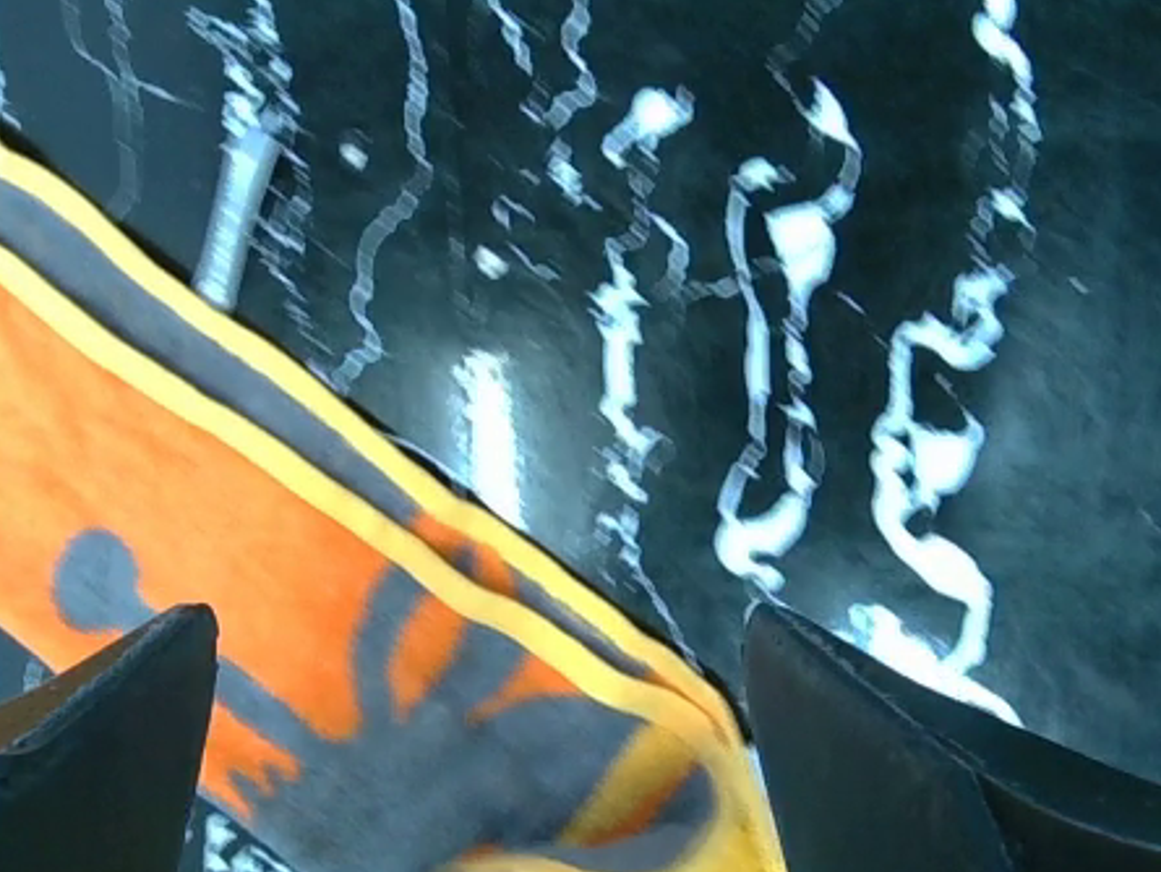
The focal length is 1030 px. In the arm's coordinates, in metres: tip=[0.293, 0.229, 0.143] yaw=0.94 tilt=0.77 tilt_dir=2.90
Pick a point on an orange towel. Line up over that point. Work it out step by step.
Orange towel: pixel (439, 721)
Spot straight below the gripper: (654, 489)
Offset right in the picture ≈ -0.062 m
Offset up in the picture ≈ -0.073 m
Picture right, in the arm's axes = (cos(yaw), sin(yaw)) = (cos(0.94), sin(0.94)) = (0.590, 0.808)
Picture up, in the arm's axes = (-sin(yaw), cos(yaw)) = (-0.808, 0.590)
Move = offset right · picture right + offset up · picture up = -0.062 · (0.590, 0.808) + (-0.073) · (-0.808, 0.590) = (0.022, -0.093) m
New position = tip + move = (0.293, 0.229) + (0.022, -0.093) = (0.315, 0.136) m
Distance to move = √(0.022² + (-0.093)²) = 0.096 m
Lined up to begin with (within 0.02 m)? 0.096 ≥ 0.02, so no
